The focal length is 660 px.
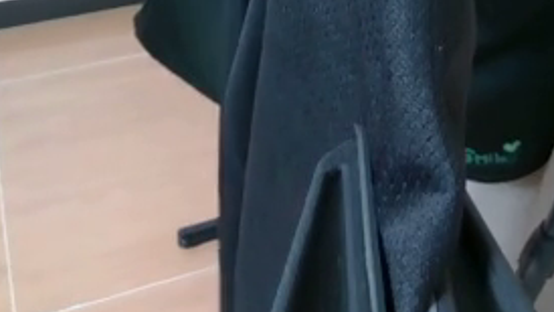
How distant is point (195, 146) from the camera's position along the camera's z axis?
1.70 m

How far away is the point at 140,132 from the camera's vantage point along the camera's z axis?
5.687 ft

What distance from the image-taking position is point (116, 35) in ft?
6.64

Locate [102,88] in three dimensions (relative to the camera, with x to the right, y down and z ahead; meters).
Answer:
(-0.473, -0.183, 1.854)

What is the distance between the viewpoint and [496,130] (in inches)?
30.29

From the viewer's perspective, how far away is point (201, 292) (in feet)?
4.59

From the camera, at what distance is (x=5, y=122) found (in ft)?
5.74

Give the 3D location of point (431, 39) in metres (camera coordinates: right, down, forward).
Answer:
(0.028, -0.021, 0.118)

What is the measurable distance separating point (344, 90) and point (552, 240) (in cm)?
43.6

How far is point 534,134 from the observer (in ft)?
2.50

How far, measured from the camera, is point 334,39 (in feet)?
0.44

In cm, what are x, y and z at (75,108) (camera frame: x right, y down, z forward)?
(-52.5, -12.3, 179.1)

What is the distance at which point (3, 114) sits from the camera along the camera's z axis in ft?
5.82

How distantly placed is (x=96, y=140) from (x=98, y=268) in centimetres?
39.3
